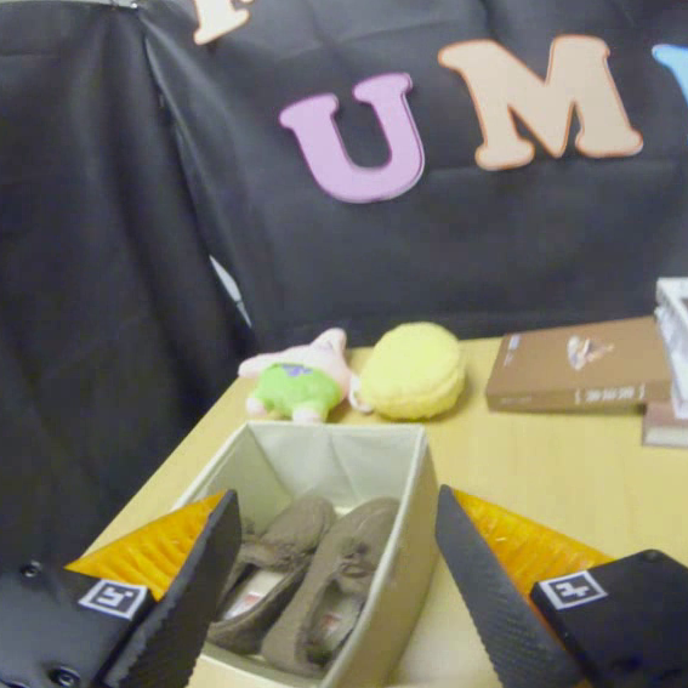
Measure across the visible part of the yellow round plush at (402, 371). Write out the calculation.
Physical size: about 15.0 cm
Edge pixels: (360, 371), (464, 371)
Size in the image = 464 - 360 = 104 px
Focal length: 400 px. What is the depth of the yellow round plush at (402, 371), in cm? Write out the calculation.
Distance = focal length * physical size / size in the image = 400 * 15.0 / 104 = 57.7 cm
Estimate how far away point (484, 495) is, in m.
0.414
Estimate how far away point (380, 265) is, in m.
0.918
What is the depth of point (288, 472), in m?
0.423
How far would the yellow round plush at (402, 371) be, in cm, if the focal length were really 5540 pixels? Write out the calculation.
Distance = focal length * physical size / size in the image = 5540 * 15.0 / 104 = 799.0 cm
